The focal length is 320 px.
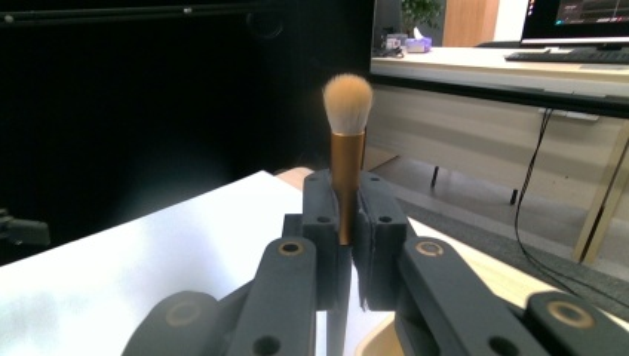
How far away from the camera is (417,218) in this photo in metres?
1.669

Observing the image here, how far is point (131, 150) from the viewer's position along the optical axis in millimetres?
1172

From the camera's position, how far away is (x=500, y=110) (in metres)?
1.293

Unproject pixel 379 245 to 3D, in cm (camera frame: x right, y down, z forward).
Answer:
(1.5, 1.6, 7.6)

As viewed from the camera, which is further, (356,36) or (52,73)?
(356,36)

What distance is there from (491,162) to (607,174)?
37.6 cm

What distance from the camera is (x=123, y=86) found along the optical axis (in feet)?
3.616

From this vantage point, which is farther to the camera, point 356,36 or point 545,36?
point 545,36

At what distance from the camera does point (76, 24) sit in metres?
0.979

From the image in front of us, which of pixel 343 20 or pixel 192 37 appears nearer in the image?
pixel 192 37

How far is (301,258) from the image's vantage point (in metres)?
0.066

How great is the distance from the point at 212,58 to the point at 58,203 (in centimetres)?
75.0

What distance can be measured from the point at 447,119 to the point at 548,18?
0.576 m

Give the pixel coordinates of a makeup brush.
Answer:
(346, 140)

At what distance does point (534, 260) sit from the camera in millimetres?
1337

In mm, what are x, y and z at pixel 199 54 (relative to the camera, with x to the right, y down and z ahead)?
(-439, -472, 1232)

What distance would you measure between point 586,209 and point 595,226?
76mm

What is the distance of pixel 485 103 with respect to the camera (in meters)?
1.323
